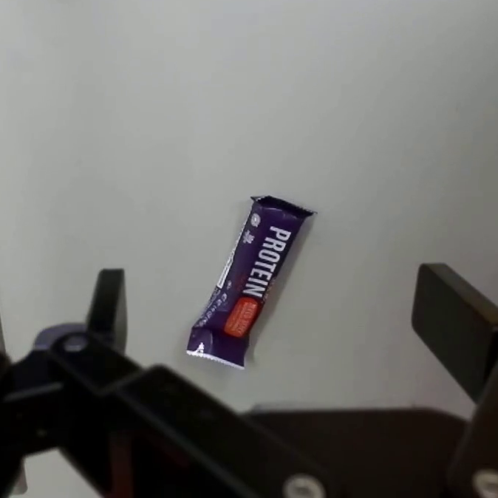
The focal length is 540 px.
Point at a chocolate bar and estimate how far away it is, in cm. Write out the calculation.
Location: (218, 341)
Opposite edges: (212, 359), (284, 201)
Apparent span = sqrt((284 - 212)^2 + (359 - 201)^2) = 174 px
Physical span: about 13.5 cm
Distance = focal length * physical span / apparent span = 540 * 13.5 / 174 = 41.9 cm
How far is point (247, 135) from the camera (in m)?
0.389
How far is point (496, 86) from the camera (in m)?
0.375
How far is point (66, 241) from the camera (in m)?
0.418
